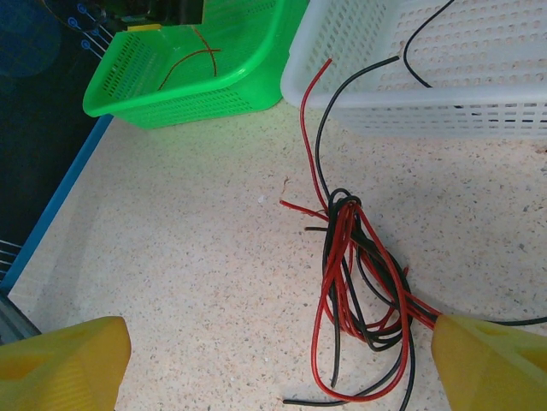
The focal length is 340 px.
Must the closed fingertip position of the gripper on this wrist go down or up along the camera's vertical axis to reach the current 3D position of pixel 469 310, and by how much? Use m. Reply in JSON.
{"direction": "down", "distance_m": 0.042}

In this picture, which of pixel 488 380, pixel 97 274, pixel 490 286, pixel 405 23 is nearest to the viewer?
pixel 488 380

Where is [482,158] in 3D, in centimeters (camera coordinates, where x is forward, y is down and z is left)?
(29.1, -4.4, -18.2)

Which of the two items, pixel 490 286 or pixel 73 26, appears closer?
pixel 490 286

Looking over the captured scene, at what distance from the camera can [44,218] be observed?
26.63 inches

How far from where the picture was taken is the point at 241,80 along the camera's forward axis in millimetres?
380

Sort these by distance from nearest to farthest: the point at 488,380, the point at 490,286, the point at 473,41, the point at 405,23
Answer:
the point at 488,380
the point at 490,286
the point at 473,41
the point at 405,23

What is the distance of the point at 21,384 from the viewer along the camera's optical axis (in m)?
0.06

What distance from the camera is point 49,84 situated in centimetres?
65.8

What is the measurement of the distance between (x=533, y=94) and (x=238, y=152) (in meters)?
0.33

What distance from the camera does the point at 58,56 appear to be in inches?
26.06

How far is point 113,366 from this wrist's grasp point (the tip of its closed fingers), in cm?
4.5

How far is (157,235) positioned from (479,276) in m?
0.38

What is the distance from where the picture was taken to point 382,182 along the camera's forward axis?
1.079 feet

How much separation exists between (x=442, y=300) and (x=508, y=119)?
0.14 metres

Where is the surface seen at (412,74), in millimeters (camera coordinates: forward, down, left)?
(357, -145, -148)

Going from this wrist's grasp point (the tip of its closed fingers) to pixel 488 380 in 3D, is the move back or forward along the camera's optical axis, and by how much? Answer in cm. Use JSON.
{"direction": "back", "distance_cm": 2.3}

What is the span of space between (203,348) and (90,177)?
44.3 cm

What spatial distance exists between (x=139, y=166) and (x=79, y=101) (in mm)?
289

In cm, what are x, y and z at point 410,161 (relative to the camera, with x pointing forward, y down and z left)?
(32.4, -4.6, -13.2)

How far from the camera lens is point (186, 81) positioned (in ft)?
1.93

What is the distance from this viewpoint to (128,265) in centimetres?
46.6

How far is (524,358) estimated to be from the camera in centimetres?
6.7

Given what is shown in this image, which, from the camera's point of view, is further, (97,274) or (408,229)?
(97,274)

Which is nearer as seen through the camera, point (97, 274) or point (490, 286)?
point (490, 286)

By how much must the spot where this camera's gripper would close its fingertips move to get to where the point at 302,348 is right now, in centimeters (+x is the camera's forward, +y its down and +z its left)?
(20.6, 9.1, -2.4)

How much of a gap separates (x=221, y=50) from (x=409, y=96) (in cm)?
43.6
